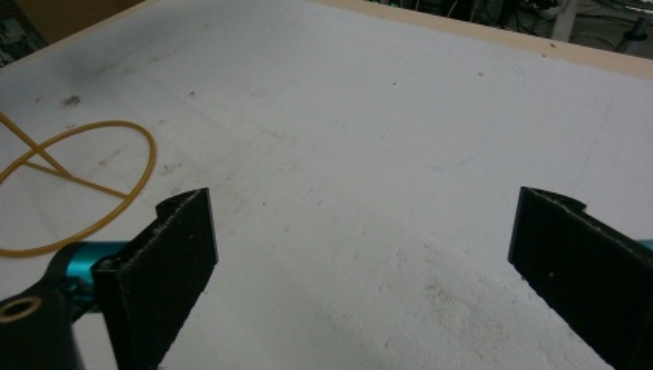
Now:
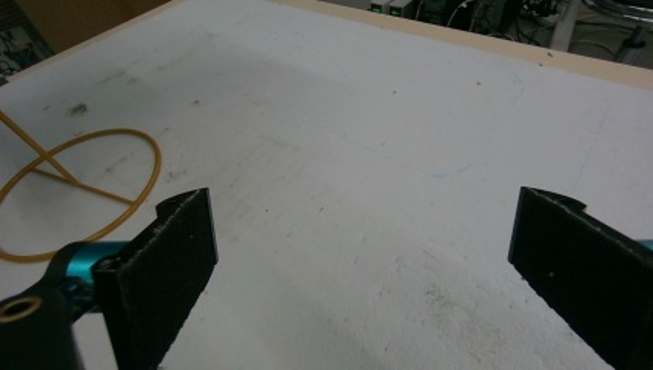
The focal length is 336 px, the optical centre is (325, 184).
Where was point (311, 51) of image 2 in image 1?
[310, 42]
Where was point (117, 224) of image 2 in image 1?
[111, 218]
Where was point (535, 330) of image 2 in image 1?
[538, 326]
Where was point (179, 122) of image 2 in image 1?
[174, 114]
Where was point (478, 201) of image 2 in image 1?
[480, 194]
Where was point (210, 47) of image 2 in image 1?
[206, 37]
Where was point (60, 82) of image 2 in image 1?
[53, 73]
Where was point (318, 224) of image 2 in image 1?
[316, 218]
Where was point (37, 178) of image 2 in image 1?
[29, 171]
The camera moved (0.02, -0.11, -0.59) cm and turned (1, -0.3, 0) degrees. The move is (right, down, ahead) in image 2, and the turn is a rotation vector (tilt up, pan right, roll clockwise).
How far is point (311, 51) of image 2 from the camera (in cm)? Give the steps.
In image 1: (310, 42)
Lens distortion: small
Corrected for the turn = (310, 42) rotated by (-1, 0.3, 0) degrees = (312, 49)
Parallax in y = 49 − 51 = -2 px, too small to triangulate
Depth ≈ 43.0 cm
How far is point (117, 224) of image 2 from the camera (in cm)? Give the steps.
In image 1: (111, 218)
Lens distortion: small
Corrected for the turn = (111, 218) rotated by (-1, 0.3, 0) degrees = (113, 224)
Parallax in x = 113 − 117 = -4 px, too small to triangulate
Depth ≈ 28.0 cm
